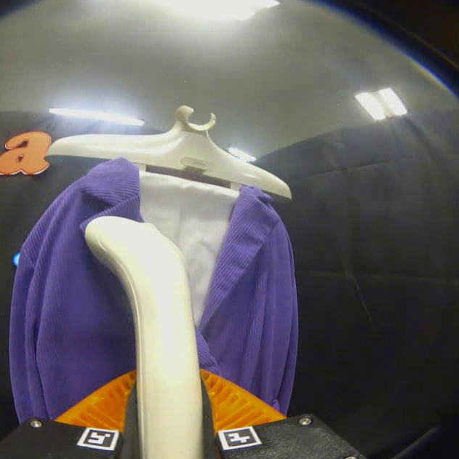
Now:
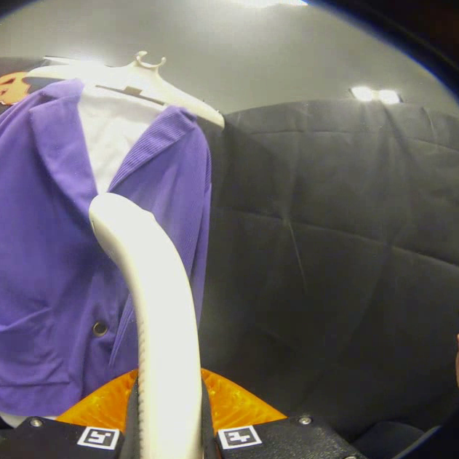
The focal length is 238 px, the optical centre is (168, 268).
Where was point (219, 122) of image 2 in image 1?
[287, 194]
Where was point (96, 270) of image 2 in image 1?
hidden
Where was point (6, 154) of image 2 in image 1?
[70, 291]
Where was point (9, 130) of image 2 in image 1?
[60, 255]
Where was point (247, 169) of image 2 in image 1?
[297, 220]
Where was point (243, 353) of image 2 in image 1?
[319, 408]
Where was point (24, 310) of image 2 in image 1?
hidden
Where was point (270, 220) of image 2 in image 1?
[333, 275]
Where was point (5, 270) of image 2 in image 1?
hidden
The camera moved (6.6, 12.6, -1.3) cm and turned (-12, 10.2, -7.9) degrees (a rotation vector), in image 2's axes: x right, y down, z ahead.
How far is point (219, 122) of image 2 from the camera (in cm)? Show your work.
Match in image 1: (287, 194)
Lens distortion: too large to triangulate
Estimated depth ≈ 38.1 cm
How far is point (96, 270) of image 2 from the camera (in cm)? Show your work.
Match in image 1: hidden, so can't triangulate
Estimated depth ≈ 30.0 cm
